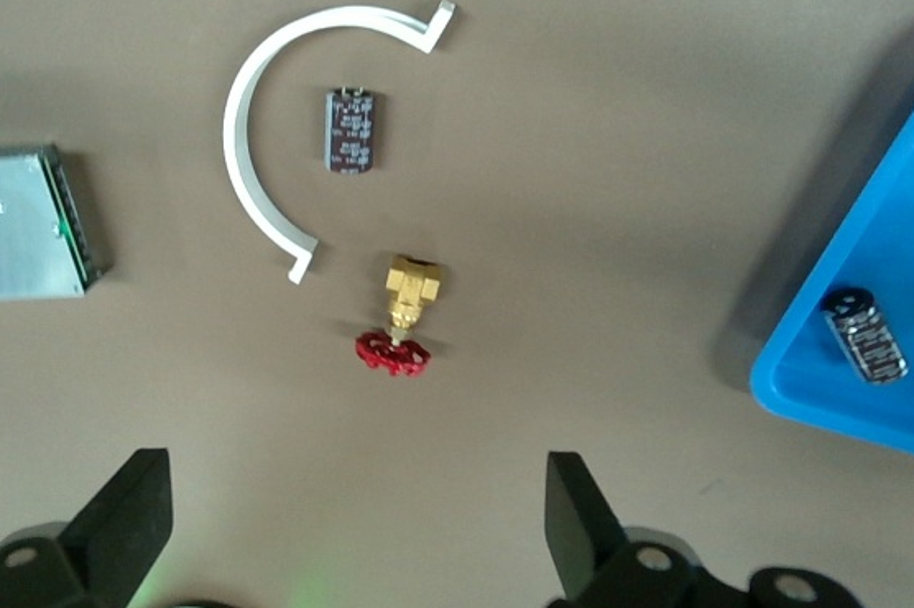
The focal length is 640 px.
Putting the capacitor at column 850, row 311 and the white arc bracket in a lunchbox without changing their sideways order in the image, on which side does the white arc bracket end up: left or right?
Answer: left
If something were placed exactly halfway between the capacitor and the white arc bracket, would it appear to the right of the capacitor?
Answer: no
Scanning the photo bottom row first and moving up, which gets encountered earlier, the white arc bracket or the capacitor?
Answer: the capacitor
